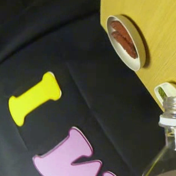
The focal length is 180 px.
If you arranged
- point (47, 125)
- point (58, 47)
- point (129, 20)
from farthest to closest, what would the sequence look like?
1. point (58, 47)
2. point (47, 125)
3. point (129, 20)

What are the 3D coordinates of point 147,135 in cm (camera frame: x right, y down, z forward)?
(23.0, 21.6, 66.5)

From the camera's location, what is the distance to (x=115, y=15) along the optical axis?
0.492 metres

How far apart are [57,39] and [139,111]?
2.085 feet

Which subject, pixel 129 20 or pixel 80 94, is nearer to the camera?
pixel 129 20

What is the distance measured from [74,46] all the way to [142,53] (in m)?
0.529

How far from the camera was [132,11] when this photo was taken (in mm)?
436

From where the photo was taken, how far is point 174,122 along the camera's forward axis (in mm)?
91

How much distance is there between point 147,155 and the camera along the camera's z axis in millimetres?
637

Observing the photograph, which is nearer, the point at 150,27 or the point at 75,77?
the point at 150,27

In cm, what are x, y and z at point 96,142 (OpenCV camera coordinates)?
(2.8, 24.1, 71.3)

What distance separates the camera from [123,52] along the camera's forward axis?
0.605 meters

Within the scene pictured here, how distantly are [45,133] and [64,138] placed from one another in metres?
0.100

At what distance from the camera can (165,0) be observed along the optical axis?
0.295m

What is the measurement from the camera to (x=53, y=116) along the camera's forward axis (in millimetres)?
811

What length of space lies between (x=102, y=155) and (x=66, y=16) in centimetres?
81.4

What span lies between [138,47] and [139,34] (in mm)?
40

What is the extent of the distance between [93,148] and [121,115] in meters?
0.188

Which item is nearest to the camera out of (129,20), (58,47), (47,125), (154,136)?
(129,20)

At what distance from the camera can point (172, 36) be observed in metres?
0.335

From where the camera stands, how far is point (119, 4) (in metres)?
0.481

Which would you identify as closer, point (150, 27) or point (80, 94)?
point (150, 27)

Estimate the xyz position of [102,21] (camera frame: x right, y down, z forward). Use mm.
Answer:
(22, -293, 688)
